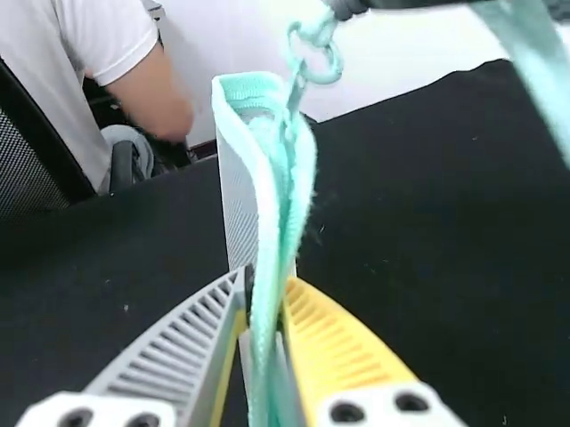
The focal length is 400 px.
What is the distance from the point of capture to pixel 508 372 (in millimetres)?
272

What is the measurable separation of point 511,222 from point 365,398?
36.0 centimetres

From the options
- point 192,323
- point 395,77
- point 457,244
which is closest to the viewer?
point 192,323

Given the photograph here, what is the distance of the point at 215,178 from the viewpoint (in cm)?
46.0

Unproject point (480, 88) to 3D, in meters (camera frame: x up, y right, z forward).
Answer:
(0.168, 0.288, 0.572)

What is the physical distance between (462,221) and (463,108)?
0.22 meters

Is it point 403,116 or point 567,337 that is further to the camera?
point 403,116

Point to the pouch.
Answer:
(268, 151)

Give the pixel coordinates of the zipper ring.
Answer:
[312, 53]

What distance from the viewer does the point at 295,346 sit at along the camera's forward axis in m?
0.10

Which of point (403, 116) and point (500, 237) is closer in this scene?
point (500, 237)

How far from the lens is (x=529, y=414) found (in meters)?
0.25

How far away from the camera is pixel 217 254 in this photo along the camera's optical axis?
1.219ft

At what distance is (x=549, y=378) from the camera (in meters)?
0.27

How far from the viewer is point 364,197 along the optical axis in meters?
0.42

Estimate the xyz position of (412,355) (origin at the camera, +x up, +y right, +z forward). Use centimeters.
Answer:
(-10.4, 9.6, 28.6)

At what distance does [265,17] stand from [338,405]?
1.26 meters

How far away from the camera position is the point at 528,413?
0.25 m

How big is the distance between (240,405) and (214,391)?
200mm
